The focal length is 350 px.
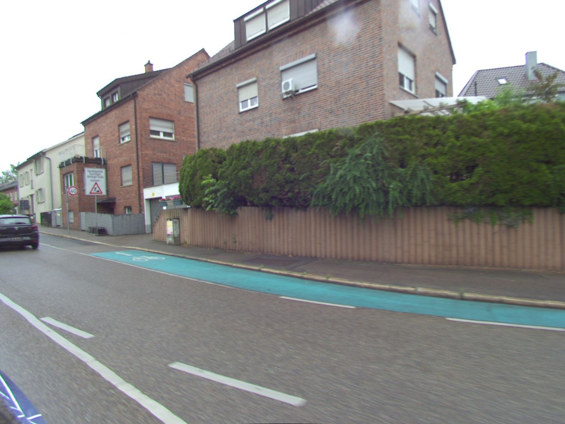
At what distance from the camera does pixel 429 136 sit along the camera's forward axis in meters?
9.15

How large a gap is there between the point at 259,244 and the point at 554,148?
8728 mm

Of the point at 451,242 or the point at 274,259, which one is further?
the point at 274,259

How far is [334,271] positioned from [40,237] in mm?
12400

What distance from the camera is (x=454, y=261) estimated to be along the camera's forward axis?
942 centimetres

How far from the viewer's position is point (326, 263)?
35.0ft

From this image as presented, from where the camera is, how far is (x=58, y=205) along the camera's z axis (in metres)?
32.8

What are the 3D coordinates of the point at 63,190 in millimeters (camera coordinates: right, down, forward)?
(-16692, -1588, 27005)

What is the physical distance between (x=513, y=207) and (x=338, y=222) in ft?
15.0

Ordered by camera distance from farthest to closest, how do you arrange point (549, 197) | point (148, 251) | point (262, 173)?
point (148, 251) > point (262, 173) > point (549, 197)

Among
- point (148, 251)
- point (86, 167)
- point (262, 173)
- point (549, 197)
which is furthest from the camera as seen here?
point (86, 167)

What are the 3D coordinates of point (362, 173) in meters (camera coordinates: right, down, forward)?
(2.18, -1.01, 9.54)

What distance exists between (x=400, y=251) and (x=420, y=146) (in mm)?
2820

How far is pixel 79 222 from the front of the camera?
81.2 ft

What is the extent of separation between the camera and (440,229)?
9.52 meters

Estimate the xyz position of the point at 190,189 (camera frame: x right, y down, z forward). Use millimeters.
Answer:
(-3581, -857, 13827)

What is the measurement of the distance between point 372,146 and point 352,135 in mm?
695

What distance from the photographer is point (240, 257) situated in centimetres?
1244

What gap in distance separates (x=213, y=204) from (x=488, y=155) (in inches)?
334

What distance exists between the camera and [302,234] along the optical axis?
11367mm

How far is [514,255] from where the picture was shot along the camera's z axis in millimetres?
9086

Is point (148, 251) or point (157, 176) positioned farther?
point (157, 176)

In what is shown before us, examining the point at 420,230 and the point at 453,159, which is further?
the point at 420,230
